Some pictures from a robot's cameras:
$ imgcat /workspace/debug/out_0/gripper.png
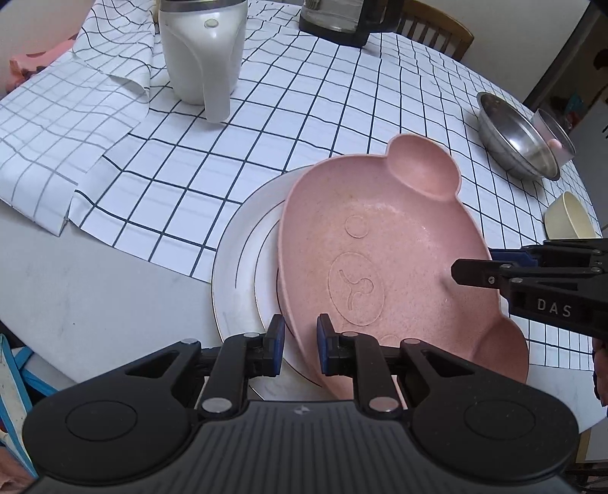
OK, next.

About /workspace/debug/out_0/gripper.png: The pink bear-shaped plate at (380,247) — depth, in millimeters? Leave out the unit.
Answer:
208
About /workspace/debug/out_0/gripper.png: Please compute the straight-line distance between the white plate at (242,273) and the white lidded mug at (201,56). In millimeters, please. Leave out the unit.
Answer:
189
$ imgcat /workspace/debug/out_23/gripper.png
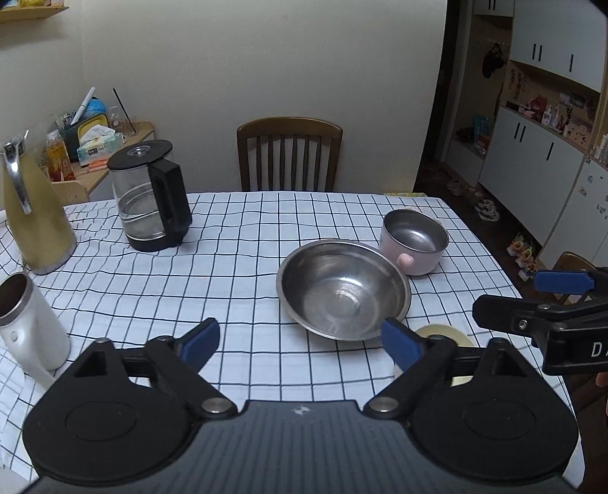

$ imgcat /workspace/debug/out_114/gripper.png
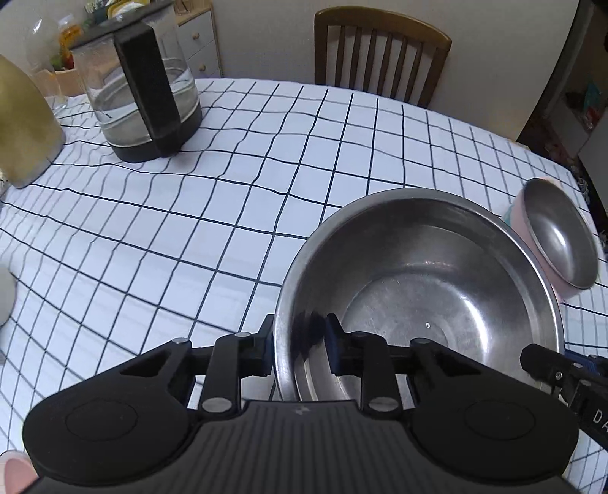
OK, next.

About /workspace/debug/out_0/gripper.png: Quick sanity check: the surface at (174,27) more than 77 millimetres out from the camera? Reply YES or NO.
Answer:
YES.
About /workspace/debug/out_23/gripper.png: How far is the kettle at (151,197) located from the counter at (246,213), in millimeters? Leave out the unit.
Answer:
214
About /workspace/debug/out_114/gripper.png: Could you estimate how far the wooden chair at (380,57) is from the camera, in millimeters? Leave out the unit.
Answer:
798
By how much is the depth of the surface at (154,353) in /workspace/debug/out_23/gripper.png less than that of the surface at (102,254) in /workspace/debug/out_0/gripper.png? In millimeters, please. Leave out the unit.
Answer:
115
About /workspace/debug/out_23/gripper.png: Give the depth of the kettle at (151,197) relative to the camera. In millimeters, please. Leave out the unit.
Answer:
432
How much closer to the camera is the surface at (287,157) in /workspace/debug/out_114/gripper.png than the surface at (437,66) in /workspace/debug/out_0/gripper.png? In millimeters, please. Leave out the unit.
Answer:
158
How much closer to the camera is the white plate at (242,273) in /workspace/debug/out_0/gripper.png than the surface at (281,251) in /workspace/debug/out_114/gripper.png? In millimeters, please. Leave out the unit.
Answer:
57
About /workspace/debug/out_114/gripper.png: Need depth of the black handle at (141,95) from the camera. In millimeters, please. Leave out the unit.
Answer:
190
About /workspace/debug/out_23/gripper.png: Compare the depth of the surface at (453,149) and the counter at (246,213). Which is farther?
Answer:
surface at (453,149)
